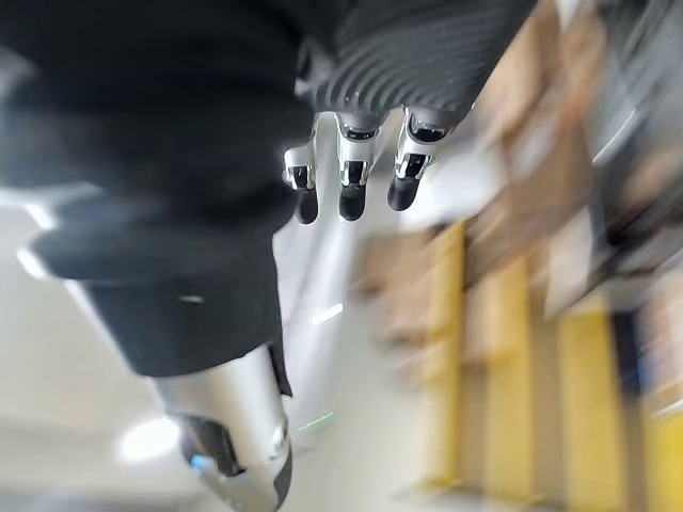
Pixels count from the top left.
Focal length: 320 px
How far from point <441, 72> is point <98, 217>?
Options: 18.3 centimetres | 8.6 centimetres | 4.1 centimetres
8.6 centimetres
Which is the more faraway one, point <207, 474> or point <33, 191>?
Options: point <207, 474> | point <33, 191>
point <207, 474>
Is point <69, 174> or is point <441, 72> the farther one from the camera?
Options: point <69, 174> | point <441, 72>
point <441, 72>
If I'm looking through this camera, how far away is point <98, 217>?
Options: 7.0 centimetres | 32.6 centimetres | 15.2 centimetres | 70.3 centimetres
7.0 centimetres
